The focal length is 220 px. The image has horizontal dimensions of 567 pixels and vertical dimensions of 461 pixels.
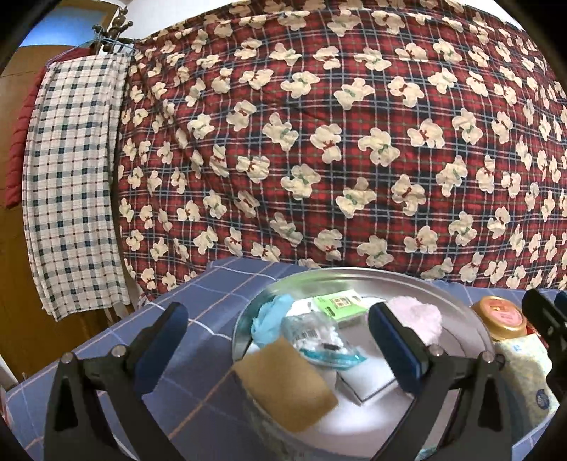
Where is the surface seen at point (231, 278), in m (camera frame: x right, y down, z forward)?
(-0.088, 0.070, 0.412)

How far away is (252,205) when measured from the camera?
47.0 centimetres

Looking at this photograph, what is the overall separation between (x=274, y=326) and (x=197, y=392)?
0.108 metres

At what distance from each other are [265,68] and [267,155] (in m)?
0.213

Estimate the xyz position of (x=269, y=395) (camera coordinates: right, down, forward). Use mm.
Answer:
(-4, 92, 107)

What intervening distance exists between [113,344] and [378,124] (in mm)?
537

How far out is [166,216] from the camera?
583 millimetres

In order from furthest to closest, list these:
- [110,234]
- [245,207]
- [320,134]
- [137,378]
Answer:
[110,234] > [245,207] > [320,134] > [137,378]

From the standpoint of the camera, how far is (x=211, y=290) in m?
0.361

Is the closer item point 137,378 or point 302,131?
point 137,378

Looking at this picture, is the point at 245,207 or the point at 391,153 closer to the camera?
the point at 391,153

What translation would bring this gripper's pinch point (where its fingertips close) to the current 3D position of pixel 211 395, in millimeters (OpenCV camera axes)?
(-62, 110, 30)

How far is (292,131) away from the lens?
1.247ft

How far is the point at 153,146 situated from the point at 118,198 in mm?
233

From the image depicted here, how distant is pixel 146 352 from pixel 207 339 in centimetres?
19.3

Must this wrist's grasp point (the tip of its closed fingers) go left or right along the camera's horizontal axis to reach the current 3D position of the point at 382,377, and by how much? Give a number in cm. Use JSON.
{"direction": "right", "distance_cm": 8.9}

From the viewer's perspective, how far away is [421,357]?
0.195 ft

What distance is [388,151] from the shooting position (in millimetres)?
325

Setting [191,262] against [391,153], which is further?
[191,262]

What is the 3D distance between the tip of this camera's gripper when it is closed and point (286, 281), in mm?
143

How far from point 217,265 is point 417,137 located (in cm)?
49.7

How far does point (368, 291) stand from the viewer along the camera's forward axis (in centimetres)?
30.4

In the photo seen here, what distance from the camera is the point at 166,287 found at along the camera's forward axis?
0.649 meters

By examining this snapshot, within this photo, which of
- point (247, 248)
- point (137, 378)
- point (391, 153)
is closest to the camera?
point (137, 378)

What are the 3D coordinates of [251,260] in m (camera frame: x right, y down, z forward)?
(-0.060, 0.041, 0.510)

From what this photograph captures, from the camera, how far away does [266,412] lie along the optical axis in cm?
10.0

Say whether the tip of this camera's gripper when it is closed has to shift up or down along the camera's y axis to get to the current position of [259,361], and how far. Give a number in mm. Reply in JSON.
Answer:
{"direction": "down", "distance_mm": 41}
